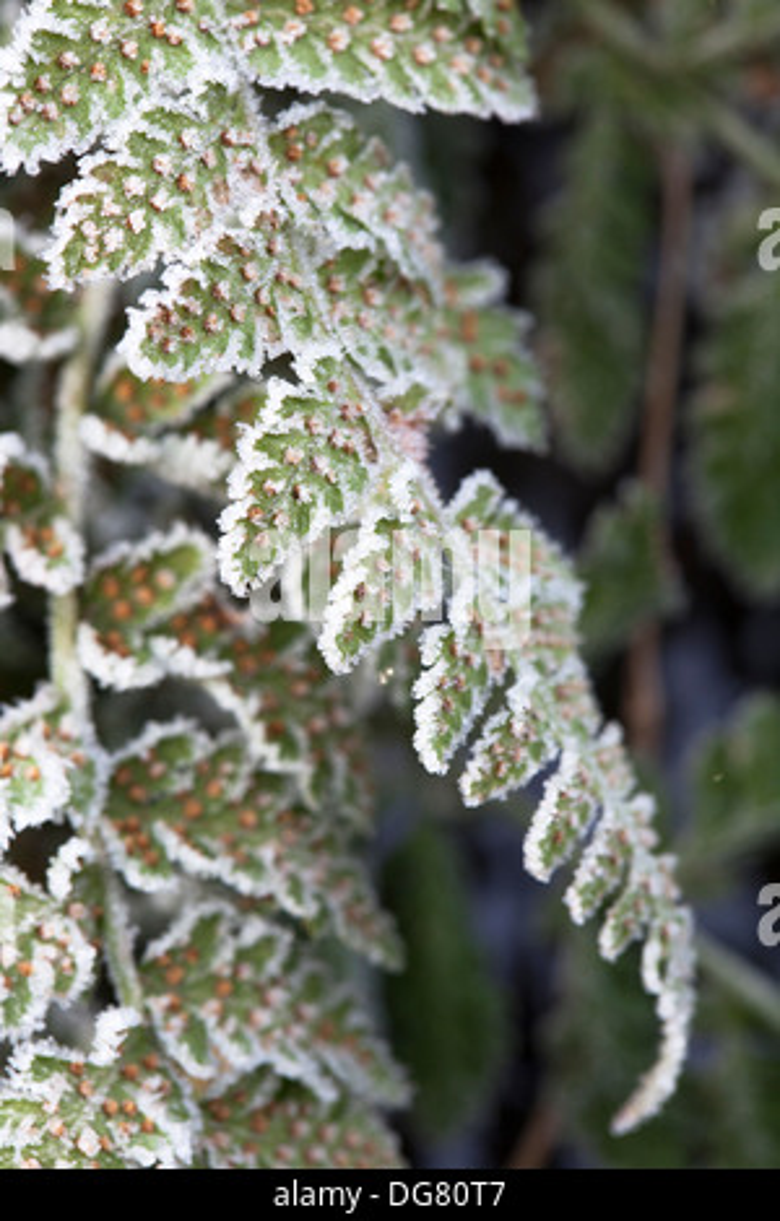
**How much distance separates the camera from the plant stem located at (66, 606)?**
Maybe 15.7 cm.

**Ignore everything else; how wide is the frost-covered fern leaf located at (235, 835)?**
0.7 cm wide.

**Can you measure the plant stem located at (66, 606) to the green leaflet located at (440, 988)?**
Close to 5.9 cm.

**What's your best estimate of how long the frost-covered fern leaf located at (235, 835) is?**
2.1 cm or so.

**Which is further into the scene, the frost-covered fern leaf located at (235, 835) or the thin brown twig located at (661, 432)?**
I'd go with the thin brown twig.

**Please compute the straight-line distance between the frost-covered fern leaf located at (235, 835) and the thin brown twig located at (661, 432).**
Straight line: 7.9 cm.

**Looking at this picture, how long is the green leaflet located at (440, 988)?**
That's around 2.4 cm.

